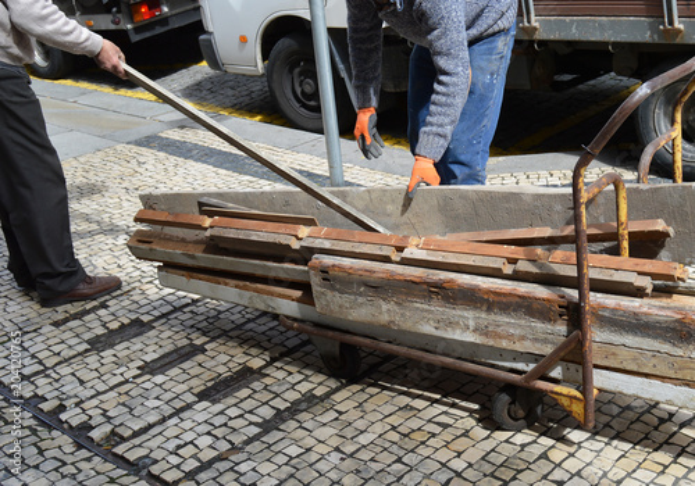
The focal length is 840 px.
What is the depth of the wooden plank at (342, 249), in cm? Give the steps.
Edges: (300, 243), (396, 255)
Physical size ≈ 39.1 cm
Apparent size = √((396 - 300)² + (255 - 243)²) = 97 px
Depth = focal length × physical size / apparent size = 840 × 39.1 / 97 = 338.6 cm
